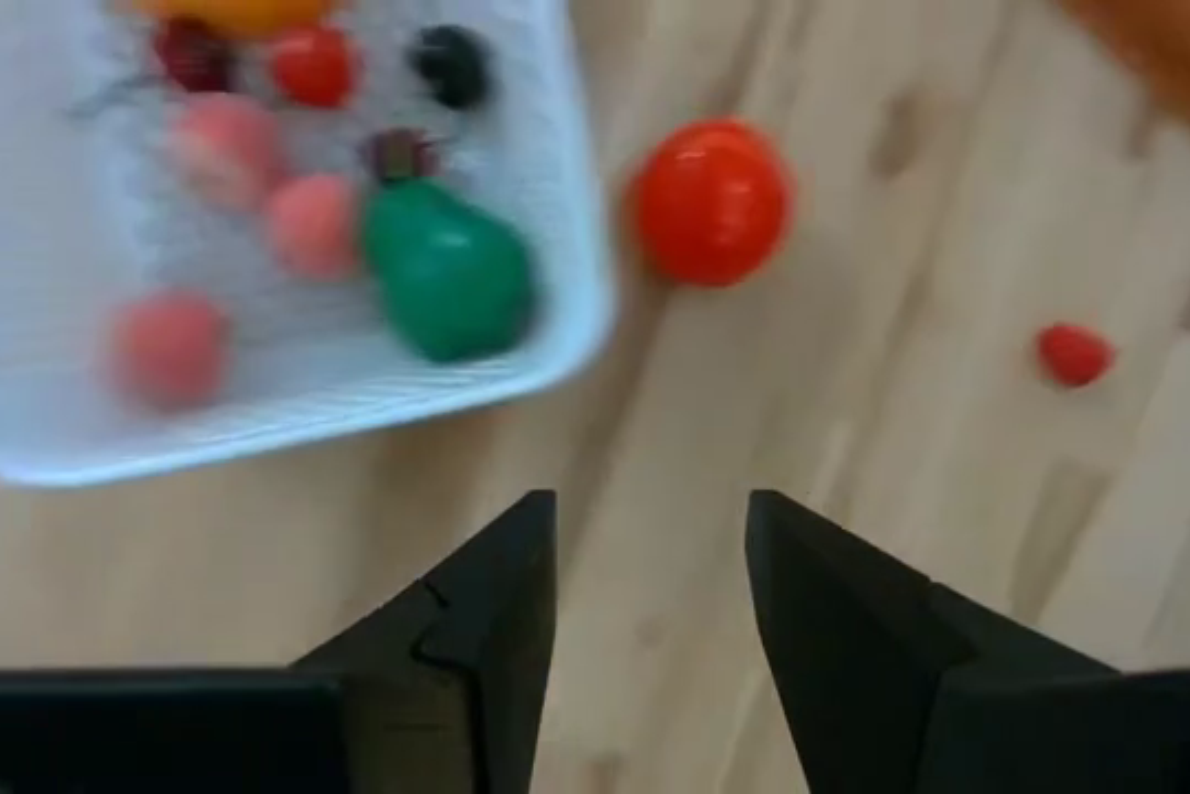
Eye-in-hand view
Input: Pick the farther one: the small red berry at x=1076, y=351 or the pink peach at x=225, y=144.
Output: Farther: the small red berry
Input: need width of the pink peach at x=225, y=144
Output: 3.3 cm
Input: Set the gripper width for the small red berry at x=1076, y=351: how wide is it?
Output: The small red berry at x=1076, y=351: about 2.8 cm.
